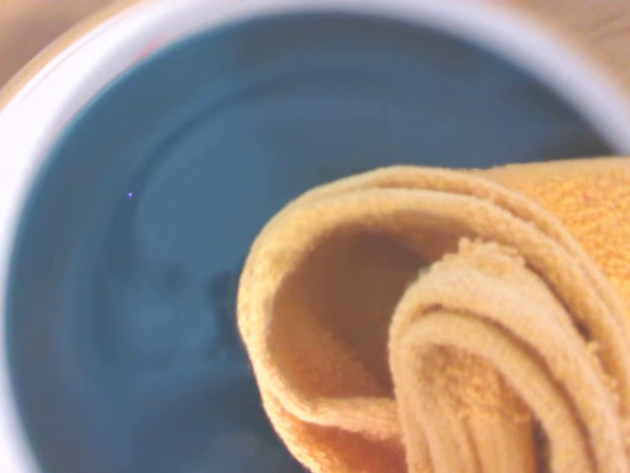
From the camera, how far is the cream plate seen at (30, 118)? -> 18.0 centimetres
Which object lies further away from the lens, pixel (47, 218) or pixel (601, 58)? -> pixel (601, 58)
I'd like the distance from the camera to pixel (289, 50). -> 20.0 centimetres
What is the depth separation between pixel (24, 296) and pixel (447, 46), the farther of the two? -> 3.0 centimetres
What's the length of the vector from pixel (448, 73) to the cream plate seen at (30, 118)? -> 13.9 centimetres
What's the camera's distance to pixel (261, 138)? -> 20.0 centimetres
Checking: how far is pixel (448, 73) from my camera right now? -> 21.1 centimetres
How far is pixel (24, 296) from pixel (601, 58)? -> 22.0 centimetres
